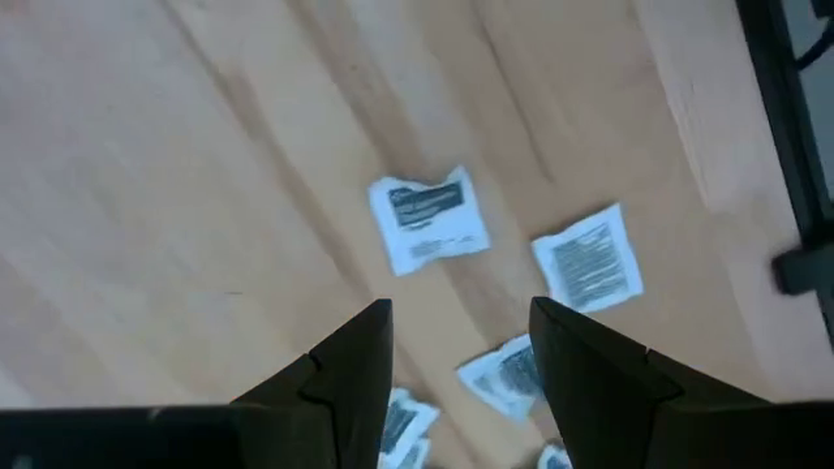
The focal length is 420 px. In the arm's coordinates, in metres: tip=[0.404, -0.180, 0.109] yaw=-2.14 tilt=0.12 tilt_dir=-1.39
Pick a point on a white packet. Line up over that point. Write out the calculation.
White packet: at (430, 222)
Going straight down, the gripper lands at: (422, 221)
Error right in the picture ≈ 0.005 m
Error up in the picture ≈ 0.000 m
Picture right, in the arm's axes = (cos(yaw), sin(yaw)) = (cos(-2.14), sin(-2.14)) = (-0.539, -0.842)
Picture up, in the arm's axes = (-sin(yaw), cos(yaw)) = (0.842, -0.539)
Move = error right × picture right + error up × picture up = 0.005 × (-0.539, -0.842) + 0.000 × (0.842, -0.539) = (-0.003, -0.004) m
Target = tip + move = (0.404, -0.180) + (-0.003, -0.004) = (0.401, -0.184) m
Distance to move = √((-0.003)² + (-0.004)²) = 0.005 m
Lined up already (within 0.02 m)? 0.005 < 0.02, so yes
